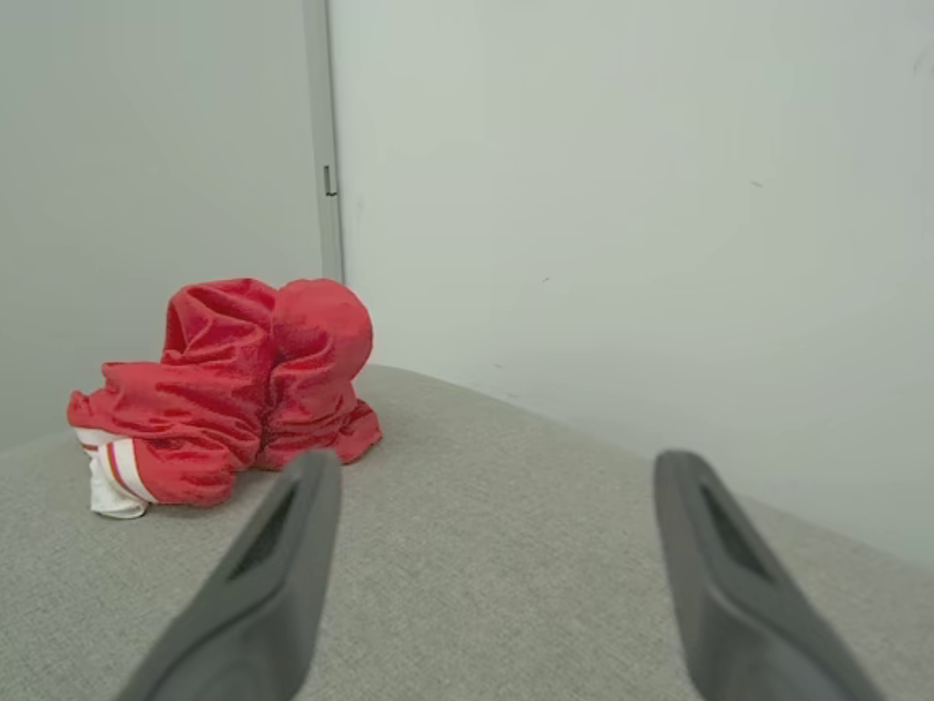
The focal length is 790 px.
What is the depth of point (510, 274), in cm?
80.9
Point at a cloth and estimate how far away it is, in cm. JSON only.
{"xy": [212, 410], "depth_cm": 43.6}
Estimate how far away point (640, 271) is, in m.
0.700
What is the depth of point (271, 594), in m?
0.083
